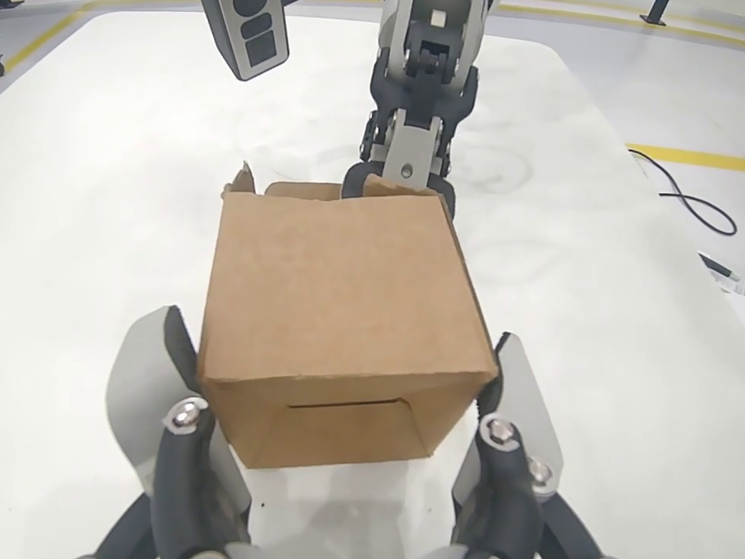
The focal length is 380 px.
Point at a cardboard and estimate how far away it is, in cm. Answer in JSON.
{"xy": [345, 344], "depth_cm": 10.0}
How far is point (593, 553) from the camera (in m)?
0.074
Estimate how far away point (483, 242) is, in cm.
24.7
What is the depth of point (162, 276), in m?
0.218
